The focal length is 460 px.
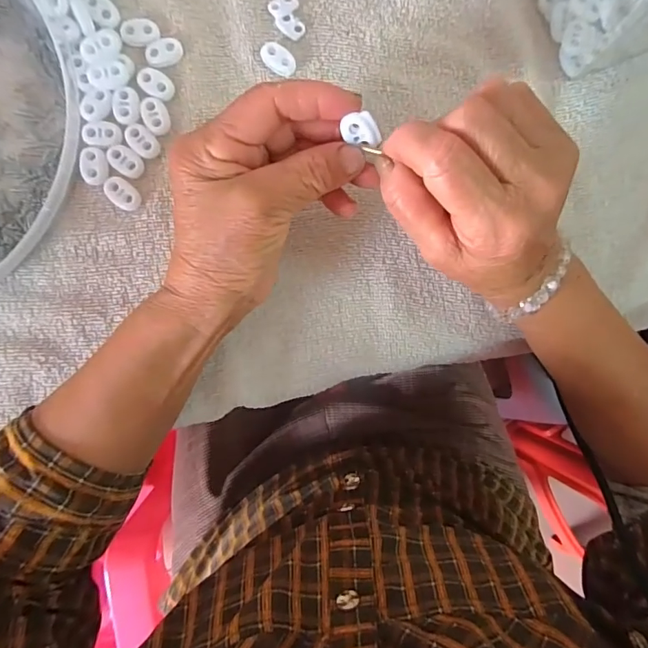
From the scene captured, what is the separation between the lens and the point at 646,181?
0.29 m

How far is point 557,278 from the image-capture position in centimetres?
23.6

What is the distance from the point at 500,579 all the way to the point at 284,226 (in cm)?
22.6

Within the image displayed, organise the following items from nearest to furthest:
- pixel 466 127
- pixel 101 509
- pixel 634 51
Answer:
1. pixel 466 127
2. pixel 101 509
3. pixel 634 51

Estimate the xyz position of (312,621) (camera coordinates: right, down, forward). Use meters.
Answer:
(-0.004, 0.152, 0.234)

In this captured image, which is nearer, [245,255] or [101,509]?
[245,255]

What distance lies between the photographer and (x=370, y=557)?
0.857ft

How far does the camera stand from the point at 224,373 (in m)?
0.29

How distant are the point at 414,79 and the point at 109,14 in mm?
187

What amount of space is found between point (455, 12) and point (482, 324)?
20.2cm

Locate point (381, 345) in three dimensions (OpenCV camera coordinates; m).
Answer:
(0.038, 0.014, 0.289)

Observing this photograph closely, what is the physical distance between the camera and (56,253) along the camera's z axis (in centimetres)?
29.4

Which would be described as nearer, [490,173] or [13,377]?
[490,173]

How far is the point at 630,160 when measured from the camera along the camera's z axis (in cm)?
28.9

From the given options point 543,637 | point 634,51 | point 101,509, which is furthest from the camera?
point 634,51

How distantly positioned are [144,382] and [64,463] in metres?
0.05

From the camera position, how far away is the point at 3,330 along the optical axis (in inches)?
11.56

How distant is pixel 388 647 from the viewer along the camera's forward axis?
21.8cm

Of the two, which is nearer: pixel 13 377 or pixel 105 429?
pixel 105 429

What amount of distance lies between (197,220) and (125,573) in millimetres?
490

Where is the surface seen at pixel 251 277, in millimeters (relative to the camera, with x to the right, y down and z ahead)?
(-34, -22, 228)

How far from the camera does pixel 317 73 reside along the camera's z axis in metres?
0.29

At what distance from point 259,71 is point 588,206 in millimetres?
230
